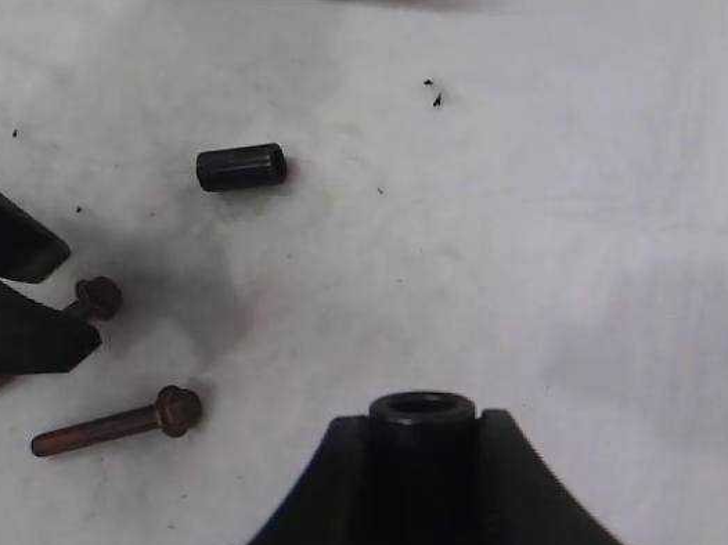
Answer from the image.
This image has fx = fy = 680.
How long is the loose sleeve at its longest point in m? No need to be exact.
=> 0.04 meters.
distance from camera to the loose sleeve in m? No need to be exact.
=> 0.27 meters.
